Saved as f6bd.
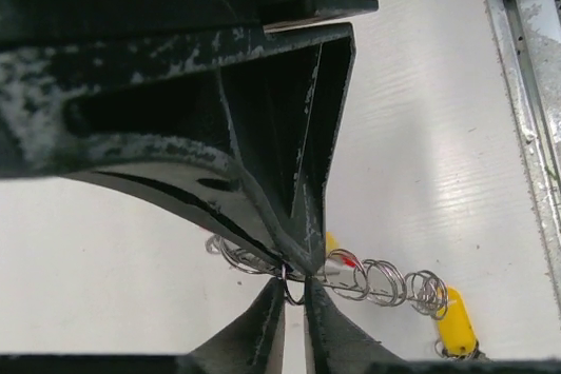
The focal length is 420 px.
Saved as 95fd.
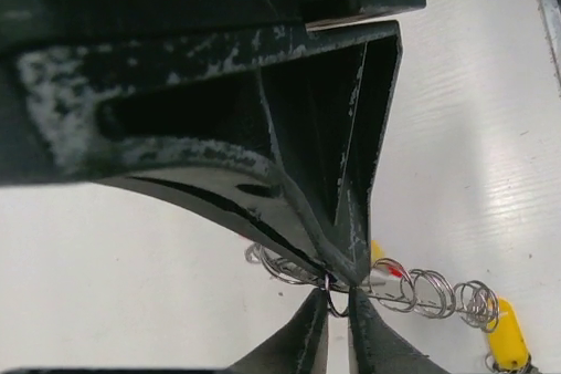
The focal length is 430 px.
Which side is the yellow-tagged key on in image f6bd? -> right
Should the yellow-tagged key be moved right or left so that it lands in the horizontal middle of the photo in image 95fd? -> left
